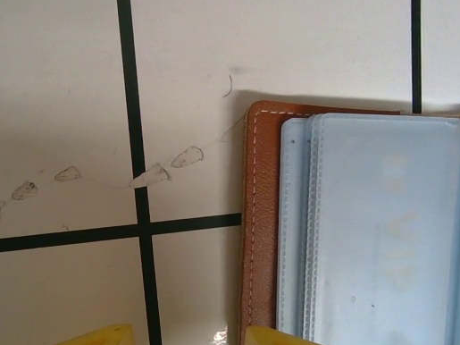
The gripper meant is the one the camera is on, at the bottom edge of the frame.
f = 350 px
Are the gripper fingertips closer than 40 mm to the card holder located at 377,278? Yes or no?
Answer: no
